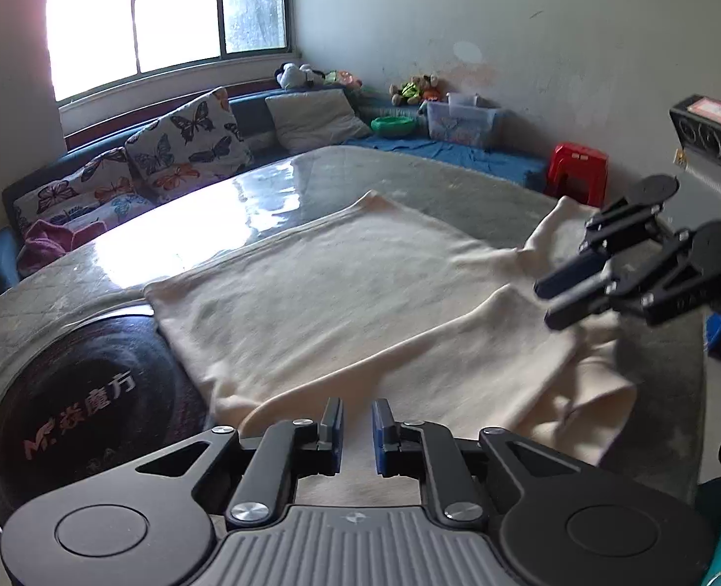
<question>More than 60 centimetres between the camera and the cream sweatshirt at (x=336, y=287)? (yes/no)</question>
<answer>no</answer>
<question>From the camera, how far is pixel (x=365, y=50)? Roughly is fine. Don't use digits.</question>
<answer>two hundred thirty-six centimetres</answer>
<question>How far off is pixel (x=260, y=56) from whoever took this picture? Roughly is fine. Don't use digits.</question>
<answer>two hundred fifty-three centimetres</answer>
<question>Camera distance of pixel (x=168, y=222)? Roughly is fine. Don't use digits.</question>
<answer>forty-six centimetres</answer>
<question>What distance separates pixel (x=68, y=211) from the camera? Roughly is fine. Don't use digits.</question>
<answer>one hundred twenty-one centimetres</answer>
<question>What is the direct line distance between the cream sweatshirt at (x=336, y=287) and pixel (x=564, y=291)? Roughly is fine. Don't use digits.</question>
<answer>eighteen centimetres</answer>
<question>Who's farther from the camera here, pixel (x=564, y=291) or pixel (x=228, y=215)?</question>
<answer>pixel (x=228, y=215)</answer>
